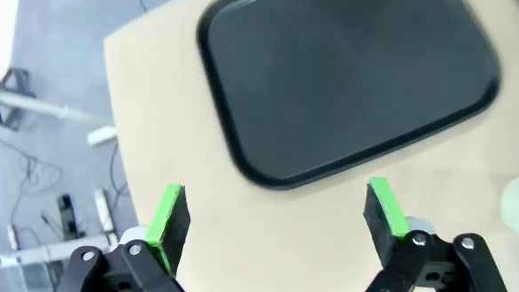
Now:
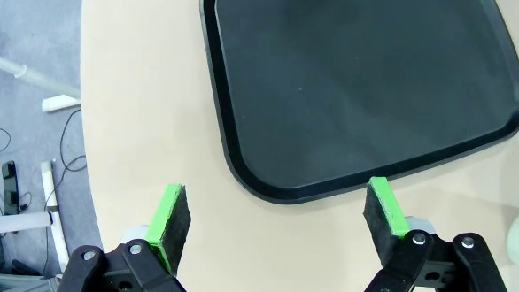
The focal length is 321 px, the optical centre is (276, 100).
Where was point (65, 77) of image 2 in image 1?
[105, 111]
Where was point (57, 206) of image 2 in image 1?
[113, 229]
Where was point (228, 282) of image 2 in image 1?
[245, 262]
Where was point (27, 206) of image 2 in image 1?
[84, 233]
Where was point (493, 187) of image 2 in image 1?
[477, 157]
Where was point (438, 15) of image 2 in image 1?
[402, 8]
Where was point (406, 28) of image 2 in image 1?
[373, 26]
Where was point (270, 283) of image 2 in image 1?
[280, 259]
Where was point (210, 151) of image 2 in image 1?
[220, 155]
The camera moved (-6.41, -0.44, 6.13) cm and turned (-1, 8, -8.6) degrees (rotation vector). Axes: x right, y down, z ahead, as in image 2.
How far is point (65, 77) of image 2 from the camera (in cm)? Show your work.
Match in image 1: (105, 111)
Lens distortion: too large to triangulate
Depth by eye: about 127.0 cm
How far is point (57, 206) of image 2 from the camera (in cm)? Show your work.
Match in image 1: (113, 229)
Lens distortion: too large to triangulate
Depth by eye: about 112.7 cm
